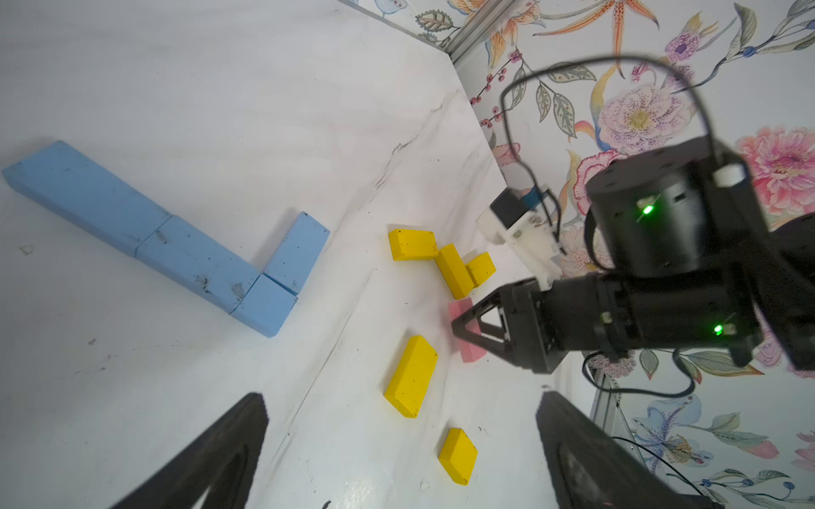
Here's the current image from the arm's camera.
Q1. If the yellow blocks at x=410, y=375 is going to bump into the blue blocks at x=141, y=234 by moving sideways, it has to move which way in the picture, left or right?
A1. Left.

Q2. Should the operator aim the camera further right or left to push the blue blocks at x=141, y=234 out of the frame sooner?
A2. Right.

